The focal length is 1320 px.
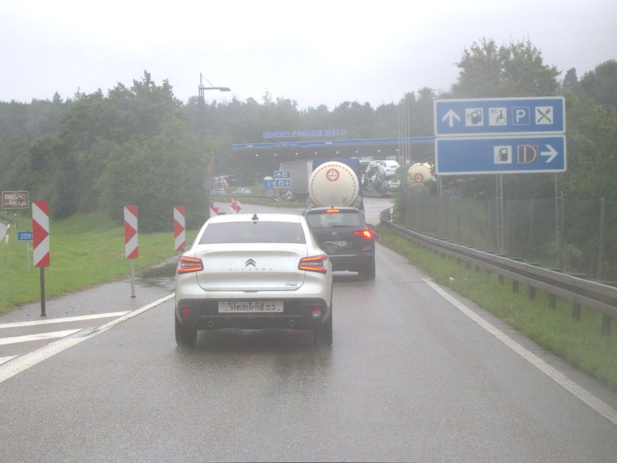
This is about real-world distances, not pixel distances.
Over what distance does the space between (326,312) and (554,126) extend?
33018mm

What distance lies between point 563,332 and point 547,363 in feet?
7.90

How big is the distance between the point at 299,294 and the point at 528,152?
108 feet

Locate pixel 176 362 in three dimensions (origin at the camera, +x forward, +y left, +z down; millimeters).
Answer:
(13740, 1371, 1348)

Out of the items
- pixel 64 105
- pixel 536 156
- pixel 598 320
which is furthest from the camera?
pixel 536 156

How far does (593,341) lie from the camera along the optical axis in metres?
14.4

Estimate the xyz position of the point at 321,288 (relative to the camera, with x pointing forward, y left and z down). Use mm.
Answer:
(13845, -135, 588)

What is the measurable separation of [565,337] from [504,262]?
30.9ft

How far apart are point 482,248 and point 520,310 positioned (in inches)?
455

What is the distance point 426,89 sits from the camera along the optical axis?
45591 millimetres

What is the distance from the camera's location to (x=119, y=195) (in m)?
25.0

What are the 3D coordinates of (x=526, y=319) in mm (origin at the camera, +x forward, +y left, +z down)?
(18459, -3035, 1215)

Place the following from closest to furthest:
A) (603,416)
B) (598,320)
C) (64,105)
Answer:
(603,416) → (598,320) → (64,105)

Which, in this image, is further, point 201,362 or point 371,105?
point 371,105

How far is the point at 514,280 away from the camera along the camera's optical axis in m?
25.4

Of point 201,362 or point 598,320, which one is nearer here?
point 201,362

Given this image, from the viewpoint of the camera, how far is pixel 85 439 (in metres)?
8.78

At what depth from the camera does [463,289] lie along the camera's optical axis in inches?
1051

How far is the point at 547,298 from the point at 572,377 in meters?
9.50

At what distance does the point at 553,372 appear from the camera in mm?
12831

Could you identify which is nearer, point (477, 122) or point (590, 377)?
point (590, 377)

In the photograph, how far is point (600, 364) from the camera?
41.5ft

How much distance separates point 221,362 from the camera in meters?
13.8
